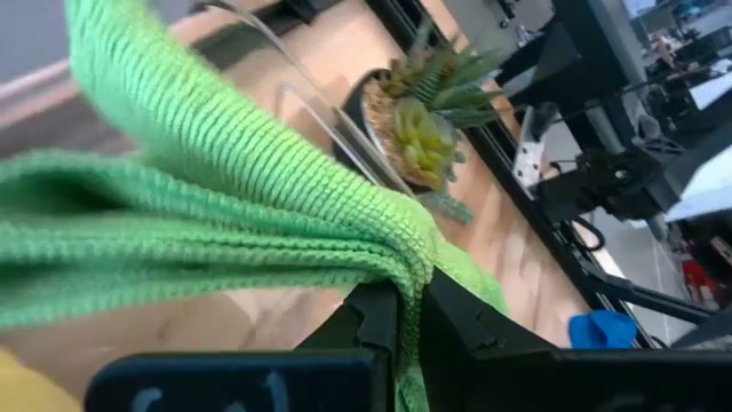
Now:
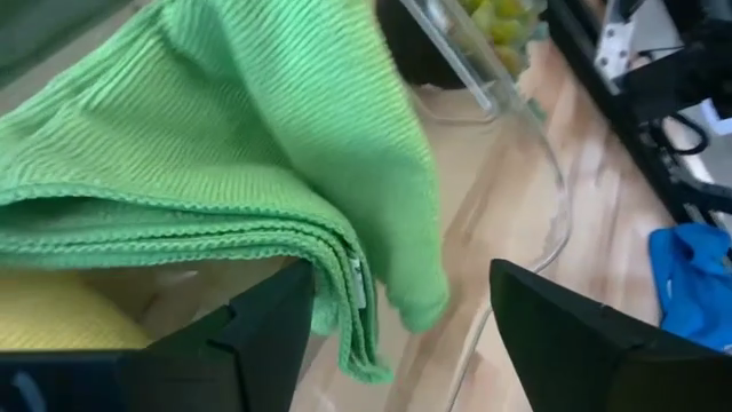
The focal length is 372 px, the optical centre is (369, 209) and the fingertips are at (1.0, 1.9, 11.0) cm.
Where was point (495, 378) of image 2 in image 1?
out of view
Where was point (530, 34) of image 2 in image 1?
[452, 159]
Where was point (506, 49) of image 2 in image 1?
[430, 173]
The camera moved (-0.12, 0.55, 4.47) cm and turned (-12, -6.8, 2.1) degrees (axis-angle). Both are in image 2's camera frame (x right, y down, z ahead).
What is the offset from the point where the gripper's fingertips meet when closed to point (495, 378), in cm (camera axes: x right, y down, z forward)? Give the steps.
In image 1: out of view, so can't triangulate
Estimated depth ≈ 25.6 cm
Right of the camera = (x - centre x) · depth / focal length = (495 - 369) · 25.6 / 372 = 8.7 cm
Down from the camera = (y - centre y) · depth / focal length = (378 - 209) · 25.6 / 372 = 11.6 cm
From the fingertips = (right, down, depth) - fingertips = (8.7, 11.6, 25.6) - (1.0, 1.9, 11.0) = (7.7, 9.7, 14.6) cm
Between the fingers? no
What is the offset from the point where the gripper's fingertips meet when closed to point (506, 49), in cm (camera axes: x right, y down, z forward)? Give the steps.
In image 1: (430, 173)
Lens distortion: small
Without the rotation = (430, 173) rotated by (12, 6.8, -2.1) degrees = (478, 86)
Shift in y = 86 - 49 = 37 px
Pixels from centre = 86 - 209 = -123 px
Depth = (focal length · move down - pixels from centre · move ahead) / shift = (372 · 0.55 - (-123) · 4.47) / 37 = (204.6 - (-549.81)) / 37 = 754.41 / 37 = 20.4 cm
Right of the camera ≈ 7.6 cm
Down from the camera ≈ -8.9 cm
From the fingertips = (right, down, depth) - fingertips = (7.6, -8.9, 20.4) - (1.0, 1.9, 11.0) = (6.6, -10.8, 9.4) cm
Between the fingers? no
